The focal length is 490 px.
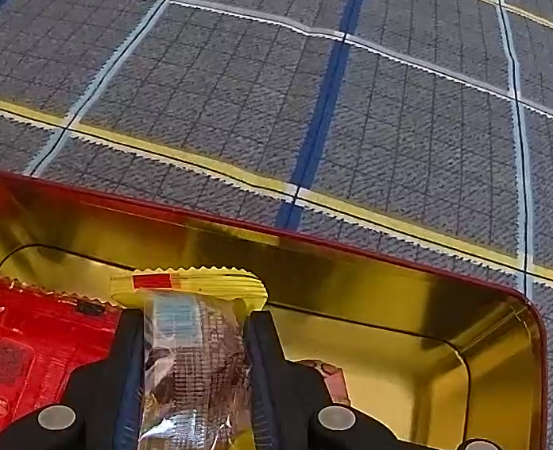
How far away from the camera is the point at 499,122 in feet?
0.774

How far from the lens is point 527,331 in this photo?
0.415 feet

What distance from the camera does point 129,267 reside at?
15.8 cm

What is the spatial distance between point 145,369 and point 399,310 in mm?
85

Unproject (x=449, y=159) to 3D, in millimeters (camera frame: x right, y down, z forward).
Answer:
(81, -29, 217)

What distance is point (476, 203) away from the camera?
0.205 metres

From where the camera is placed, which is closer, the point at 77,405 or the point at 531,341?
the point at 77,405

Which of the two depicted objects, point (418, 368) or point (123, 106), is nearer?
point (418, 368)

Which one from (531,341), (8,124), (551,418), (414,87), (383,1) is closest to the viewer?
(531,341)

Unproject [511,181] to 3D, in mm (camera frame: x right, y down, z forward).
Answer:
(114, -19, 216)

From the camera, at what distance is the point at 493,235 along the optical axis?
197mm

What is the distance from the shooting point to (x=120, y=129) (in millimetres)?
202

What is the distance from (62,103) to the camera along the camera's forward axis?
0.206 meters

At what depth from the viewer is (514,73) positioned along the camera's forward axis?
0.261 meters

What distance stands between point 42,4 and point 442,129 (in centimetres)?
23.6

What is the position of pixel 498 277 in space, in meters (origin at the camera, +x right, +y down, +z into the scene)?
(0.093, 0.022, 0.188)

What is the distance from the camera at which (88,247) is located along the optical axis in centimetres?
15.1

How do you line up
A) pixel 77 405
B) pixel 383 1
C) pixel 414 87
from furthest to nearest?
pixel 383 1 > pixel 414 87 > pixel 77 405

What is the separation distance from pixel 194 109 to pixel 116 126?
0.036 metres

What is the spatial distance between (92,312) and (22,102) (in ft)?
0.396

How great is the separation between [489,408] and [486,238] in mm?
78

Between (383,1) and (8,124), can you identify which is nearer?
(8,124)

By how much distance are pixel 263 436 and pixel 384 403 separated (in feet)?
0.292
